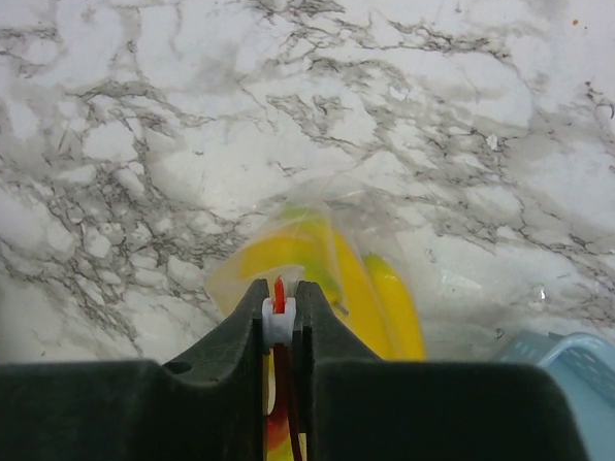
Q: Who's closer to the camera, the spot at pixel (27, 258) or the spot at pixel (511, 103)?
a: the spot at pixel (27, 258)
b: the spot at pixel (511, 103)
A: b
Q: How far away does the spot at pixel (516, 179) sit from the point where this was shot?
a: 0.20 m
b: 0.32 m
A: b
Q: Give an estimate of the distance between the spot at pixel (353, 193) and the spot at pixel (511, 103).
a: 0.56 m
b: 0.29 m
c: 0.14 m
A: c
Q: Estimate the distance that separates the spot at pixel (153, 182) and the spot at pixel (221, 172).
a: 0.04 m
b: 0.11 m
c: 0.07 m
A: c
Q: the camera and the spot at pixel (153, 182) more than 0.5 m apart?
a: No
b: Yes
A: a
